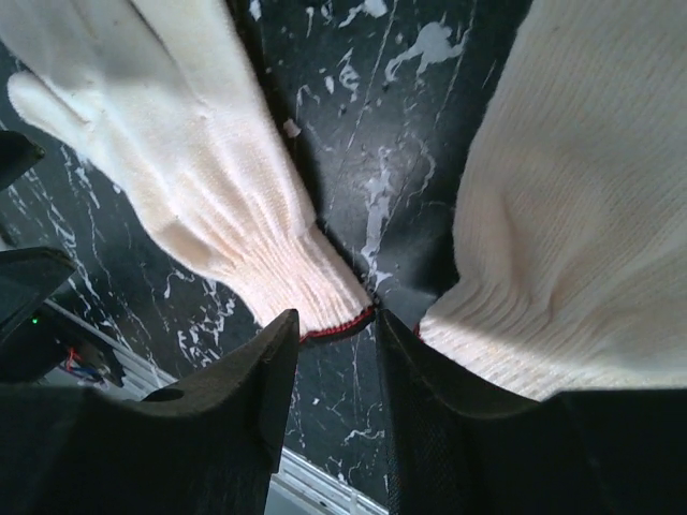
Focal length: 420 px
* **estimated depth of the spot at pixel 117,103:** 7 inches
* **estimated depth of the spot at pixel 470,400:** 3 inches
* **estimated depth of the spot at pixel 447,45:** 4 inches
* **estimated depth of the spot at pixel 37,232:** 13 inches
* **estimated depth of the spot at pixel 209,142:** 6 inches
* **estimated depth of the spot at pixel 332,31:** 5 inches
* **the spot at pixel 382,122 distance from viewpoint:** 5 inches
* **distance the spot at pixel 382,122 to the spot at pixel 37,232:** 13 inches
